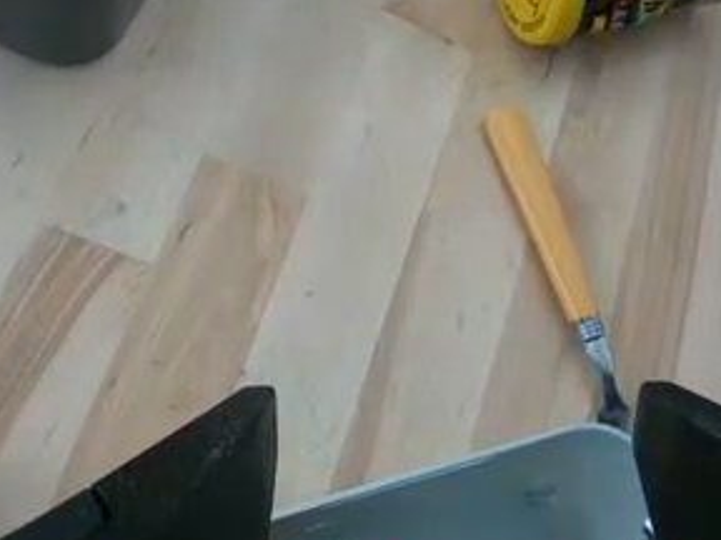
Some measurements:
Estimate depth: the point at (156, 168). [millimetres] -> 307 mm
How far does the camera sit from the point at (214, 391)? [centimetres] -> 29.0 cm
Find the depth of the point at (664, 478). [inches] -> 3.8 in
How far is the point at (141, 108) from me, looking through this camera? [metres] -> 0.312 m
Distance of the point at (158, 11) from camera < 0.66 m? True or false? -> true
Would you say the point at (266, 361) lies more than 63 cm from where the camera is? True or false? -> false
